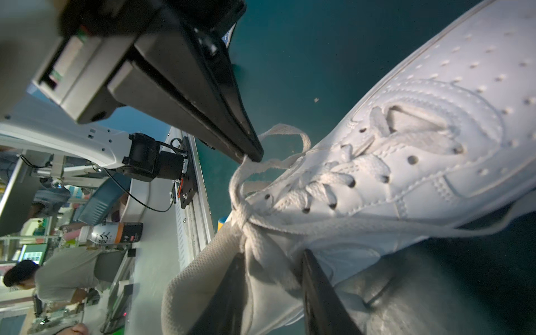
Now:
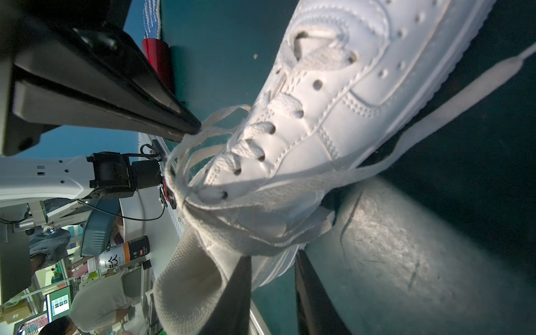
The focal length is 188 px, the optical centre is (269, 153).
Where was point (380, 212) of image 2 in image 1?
[417, 298]
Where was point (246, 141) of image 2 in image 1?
[323, 185]
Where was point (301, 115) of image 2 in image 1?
[386, 181]
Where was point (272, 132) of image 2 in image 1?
[351, 186]
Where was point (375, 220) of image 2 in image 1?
[410, 306]
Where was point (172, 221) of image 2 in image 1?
[175, 219]
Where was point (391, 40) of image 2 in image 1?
[502, 147]
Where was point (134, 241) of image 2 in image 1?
[129, 224]
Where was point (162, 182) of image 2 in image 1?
[180, 179]
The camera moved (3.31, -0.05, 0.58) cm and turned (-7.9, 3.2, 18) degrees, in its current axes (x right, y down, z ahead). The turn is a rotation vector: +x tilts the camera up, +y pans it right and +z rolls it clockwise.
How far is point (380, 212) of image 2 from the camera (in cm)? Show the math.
In image 1: (417, 298)
Lens distortion: small, but non-square pixels can throw off triangulation
Estimated depth ≈ 13.0 cm
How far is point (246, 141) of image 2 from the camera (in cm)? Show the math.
In image 1: (323, 185)
Lens distortion: small
With the camera's turn undone = (323, 185) rotated by (7.9, -3.2, -18) degrees = (315, 143)
Parallax in x = 315 - 246 = 69 px
Pixels from centre = 315 - 269 = 46 px
Depth = (focal length × move right - pixels from centre × move ahead) / parallax = (188 × 3.31 - 46 × 0.58) / 69 = (622.28 - 26.68) / 69 = 595.6 / 69 = 8.6 cm
